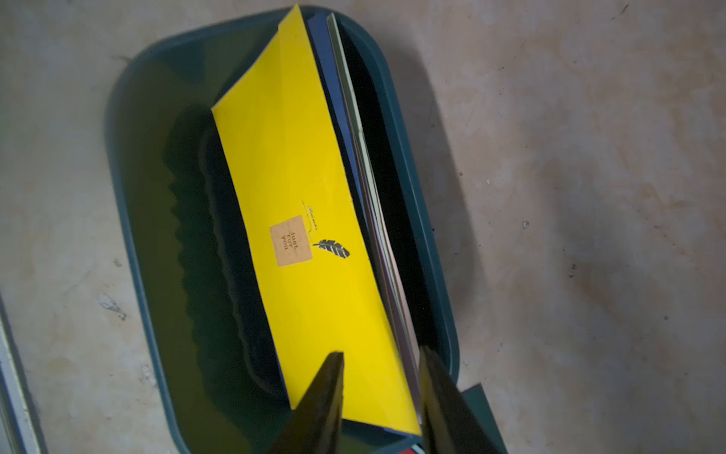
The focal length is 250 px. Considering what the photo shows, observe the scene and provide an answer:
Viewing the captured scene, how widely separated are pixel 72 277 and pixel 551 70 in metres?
0.424

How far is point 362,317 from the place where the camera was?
13.9 cm

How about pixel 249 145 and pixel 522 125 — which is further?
pixel 522 125

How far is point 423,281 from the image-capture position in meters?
0.147

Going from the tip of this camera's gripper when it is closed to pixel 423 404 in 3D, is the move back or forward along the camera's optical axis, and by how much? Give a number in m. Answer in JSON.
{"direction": "back", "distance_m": 0.021}

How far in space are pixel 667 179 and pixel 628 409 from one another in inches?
7.34

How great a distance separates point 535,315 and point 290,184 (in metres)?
0.216

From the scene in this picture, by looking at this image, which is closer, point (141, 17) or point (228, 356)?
point (228, 356)

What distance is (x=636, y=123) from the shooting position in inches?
8.66

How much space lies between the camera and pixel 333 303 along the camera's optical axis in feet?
0.487

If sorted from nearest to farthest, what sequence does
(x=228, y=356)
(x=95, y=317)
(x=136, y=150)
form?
(x=136, y=150) < (x=228, y=356) < (x=95, y=317)

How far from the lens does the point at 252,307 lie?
20.1cm

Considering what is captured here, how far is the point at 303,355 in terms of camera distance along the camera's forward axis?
0.168 metres

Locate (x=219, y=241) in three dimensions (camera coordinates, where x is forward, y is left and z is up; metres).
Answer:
(0.198, 0.120, -0.015)

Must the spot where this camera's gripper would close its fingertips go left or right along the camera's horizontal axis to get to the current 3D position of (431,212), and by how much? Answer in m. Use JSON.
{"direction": "right", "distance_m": 0.049}

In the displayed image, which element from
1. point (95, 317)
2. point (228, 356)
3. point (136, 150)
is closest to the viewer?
point (136, 150)

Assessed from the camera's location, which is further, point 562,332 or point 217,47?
point 562,332

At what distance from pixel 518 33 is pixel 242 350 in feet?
1.089

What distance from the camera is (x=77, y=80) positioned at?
20.5cm

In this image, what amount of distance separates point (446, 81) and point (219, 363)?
0.863ft

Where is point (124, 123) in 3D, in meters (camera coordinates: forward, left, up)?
(0.144, 0.141, 0.052)

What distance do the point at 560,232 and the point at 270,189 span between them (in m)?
0.232

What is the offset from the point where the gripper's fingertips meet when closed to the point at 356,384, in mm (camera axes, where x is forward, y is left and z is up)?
(52, 10, -37)

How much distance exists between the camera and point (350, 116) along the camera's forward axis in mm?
134

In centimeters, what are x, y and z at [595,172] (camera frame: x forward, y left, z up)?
(21.7, -19.1, 3.9)

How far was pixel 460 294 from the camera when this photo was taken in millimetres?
210

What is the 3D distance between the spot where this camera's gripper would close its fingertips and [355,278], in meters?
0.049
